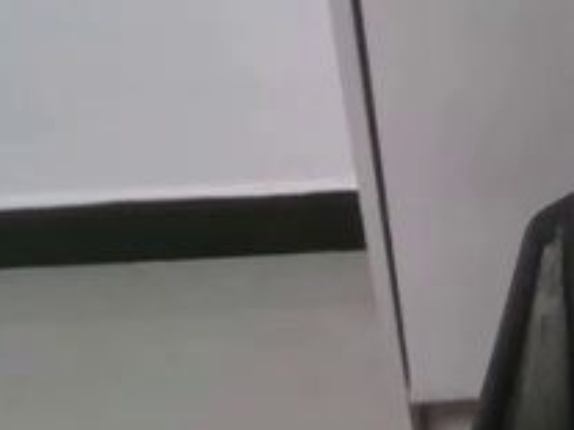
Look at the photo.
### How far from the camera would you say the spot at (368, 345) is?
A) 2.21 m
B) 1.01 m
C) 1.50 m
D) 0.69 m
D)

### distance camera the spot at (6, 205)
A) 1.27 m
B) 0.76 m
B)

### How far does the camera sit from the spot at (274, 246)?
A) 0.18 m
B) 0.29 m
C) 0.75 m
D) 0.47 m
C)

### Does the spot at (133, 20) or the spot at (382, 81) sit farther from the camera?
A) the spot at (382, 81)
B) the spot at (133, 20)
B)

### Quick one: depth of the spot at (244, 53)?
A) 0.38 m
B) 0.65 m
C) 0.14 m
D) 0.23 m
B)

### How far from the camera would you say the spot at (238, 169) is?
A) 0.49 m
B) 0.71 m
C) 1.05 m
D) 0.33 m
B)

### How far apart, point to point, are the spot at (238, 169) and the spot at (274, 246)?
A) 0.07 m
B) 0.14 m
A)

